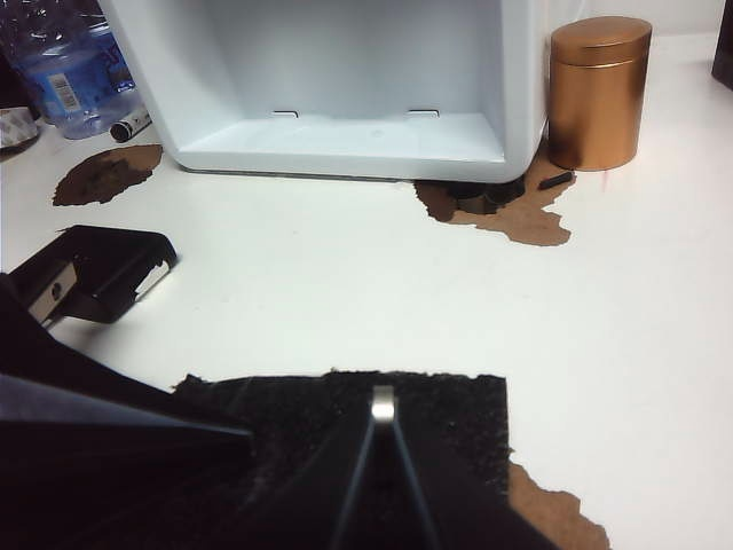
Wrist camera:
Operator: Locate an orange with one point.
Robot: The camera can't see the orange from here.
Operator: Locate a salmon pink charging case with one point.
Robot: This photo doesn't show any salmon pink charging case.
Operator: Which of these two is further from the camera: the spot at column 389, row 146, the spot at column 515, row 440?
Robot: Looks like the spot at column 389, row 146.
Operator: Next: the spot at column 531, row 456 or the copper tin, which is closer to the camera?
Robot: The spot at column 531, row 456, it seems.
